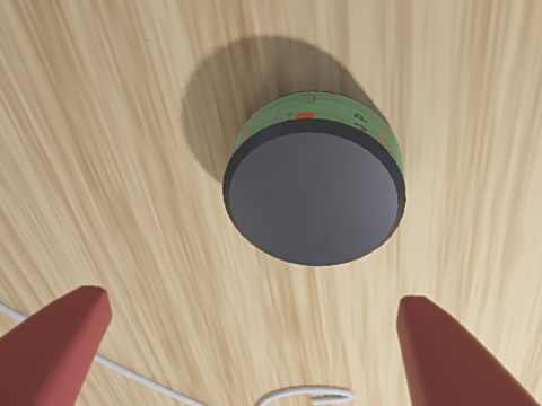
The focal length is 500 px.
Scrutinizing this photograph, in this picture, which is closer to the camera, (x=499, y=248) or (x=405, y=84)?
(x=405, y=84)

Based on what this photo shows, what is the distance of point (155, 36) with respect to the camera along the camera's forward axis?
8.95 inches

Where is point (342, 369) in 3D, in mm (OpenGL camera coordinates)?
(52, -120, -361)

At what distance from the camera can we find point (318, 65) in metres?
0.23

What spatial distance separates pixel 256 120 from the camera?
0.746ft

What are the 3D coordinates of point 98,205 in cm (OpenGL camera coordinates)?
(-9.9, -0.2, -29.5)

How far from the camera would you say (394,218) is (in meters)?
0.23

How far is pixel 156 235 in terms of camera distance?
30.3 centimetres

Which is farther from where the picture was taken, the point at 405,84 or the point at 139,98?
the point at 139,98

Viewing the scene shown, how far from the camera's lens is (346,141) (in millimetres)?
207

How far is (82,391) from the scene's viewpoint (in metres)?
0.43

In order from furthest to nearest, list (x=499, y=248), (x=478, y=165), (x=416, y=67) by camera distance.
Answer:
(x=499, y=248), (x=478, y=165), (x=416, y=67)

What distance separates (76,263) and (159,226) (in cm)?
7.1

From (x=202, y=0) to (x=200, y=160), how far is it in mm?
82

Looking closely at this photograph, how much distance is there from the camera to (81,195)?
0.29 meters

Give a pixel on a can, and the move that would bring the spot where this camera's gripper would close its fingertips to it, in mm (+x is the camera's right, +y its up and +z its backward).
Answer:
[315,179], offset (24, 34, -104)

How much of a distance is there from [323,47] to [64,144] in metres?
0.15

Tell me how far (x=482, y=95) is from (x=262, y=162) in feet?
0.34
